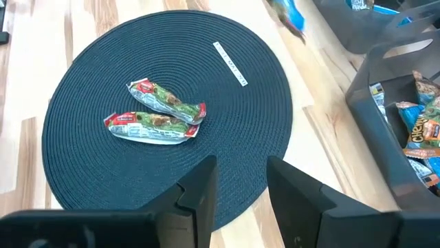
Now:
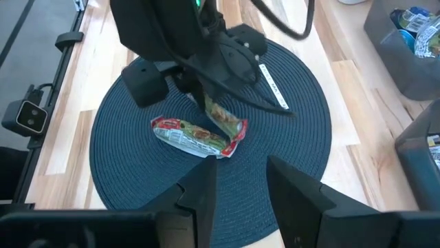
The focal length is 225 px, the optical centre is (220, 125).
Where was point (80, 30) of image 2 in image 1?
[4, 30]
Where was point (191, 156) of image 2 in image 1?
[155, 146]
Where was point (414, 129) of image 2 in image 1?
[359, 81]
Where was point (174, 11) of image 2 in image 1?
out of view
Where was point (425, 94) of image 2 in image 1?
[365, 45]
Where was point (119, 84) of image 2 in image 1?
[66, 84]
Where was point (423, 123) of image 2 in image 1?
[364, 74]
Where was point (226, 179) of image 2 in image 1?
[193, 161]
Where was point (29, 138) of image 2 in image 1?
out of view
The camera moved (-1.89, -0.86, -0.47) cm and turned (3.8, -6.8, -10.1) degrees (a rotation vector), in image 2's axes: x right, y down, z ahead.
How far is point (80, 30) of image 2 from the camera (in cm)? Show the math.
In image 1: (4, 30)
Lens distortion: small
With the camera's turn undone = (4, 30) rotated by (-3.8, 6.8, 10.1) degrees = (71, 25)
Parallax in x = 71 - 80 = -9 px, too small to triangulate
Depth ≈ 49.6 cm
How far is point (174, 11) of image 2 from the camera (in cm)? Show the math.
In image 1: out of view, so can't triangulate
Depth ≈ 15.2 cm
